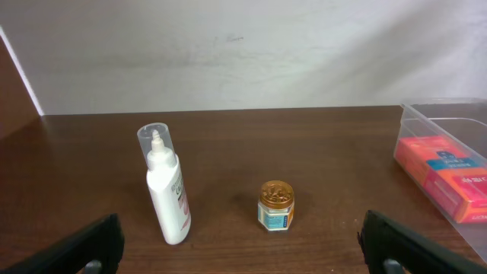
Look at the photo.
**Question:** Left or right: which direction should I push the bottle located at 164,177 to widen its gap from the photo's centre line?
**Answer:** left

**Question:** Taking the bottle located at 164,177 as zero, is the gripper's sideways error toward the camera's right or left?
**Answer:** right

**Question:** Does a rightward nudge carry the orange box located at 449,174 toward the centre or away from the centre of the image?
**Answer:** away from the centre

